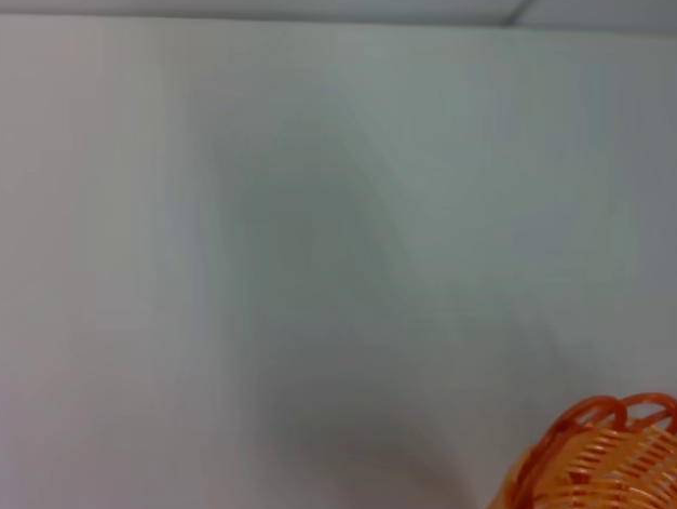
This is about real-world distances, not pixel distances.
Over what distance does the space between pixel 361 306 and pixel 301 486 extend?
86 millimetres

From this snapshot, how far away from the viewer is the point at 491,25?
0.44 m

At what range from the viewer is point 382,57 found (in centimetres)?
38.4

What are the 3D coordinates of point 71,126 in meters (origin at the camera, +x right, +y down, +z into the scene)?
(-0.112, -0.054, 0.277)

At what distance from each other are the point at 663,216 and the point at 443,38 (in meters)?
0.19

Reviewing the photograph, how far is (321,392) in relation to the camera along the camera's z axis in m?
0.28

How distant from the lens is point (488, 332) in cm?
33.5

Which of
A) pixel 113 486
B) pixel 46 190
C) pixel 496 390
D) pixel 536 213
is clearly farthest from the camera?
pixel 536 213

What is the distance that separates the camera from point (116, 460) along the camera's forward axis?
0.759 ft

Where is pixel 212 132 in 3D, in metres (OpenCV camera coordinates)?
(-0.059, -0.057, 0.309)

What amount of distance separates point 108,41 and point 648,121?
0.38 meters

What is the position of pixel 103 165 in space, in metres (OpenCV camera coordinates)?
(-0.099, -0.037, 0.276)

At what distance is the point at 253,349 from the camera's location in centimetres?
27.2

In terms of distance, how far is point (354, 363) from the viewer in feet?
0.96

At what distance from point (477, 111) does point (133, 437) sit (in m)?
0.28

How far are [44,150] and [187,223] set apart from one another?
63 mm

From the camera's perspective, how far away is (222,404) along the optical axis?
25.7 cm

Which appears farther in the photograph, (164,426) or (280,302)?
(280,302)

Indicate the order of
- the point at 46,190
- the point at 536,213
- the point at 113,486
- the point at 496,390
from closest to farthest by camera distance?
the point at 113,486
the point at 46,190
the point at 496,390
the point at 536,213

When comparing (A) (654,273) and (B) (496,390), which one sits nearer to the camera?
(B) (496,390)

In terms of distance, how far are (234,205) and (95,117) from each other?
0.229ft

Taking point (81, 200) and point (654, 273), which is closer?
point (81, 200)

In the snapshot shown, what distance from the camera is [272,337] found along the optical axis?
27.8 centimetres
